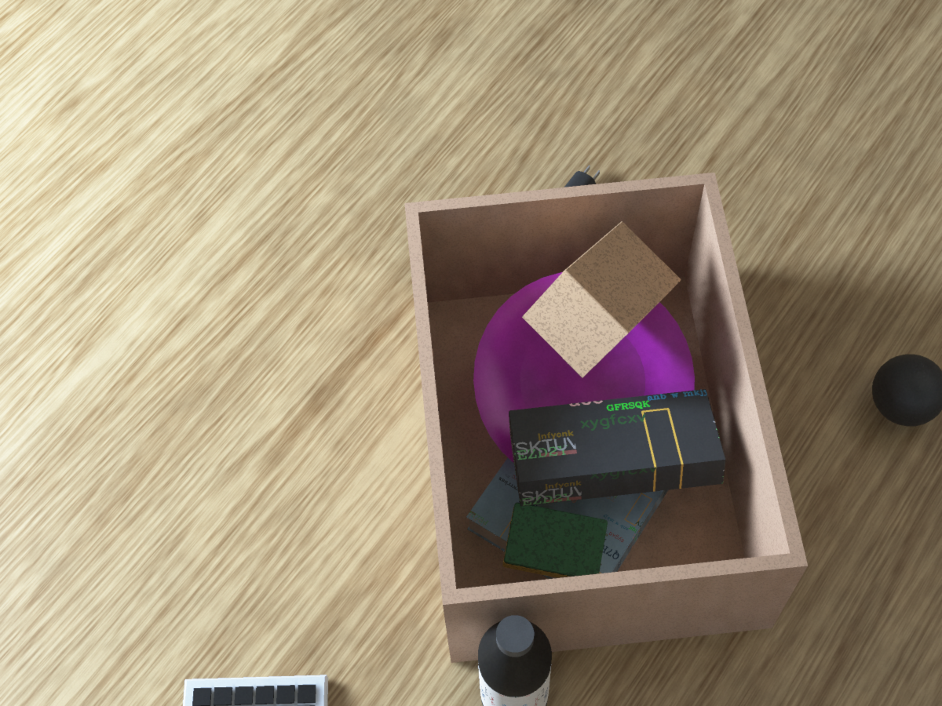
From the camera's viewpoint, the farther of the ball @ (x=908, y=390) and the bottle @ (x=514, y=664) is the ball.
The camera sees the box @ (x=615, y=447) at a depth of 120 cm.
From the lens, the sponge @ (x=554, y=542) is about 120 cm away.
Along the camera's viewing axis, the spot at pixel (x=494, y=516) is 126 cm out.
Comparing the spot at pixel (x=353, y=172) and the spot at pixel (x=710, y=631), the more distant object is the spot at pixel (x=353, y=172).
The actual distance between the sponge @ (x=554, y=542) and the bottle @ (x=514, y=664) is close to 16 cm.
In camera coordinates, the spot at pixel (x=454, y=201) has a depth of 127 cm.
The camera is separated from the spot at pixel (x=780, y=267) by 142 cm.
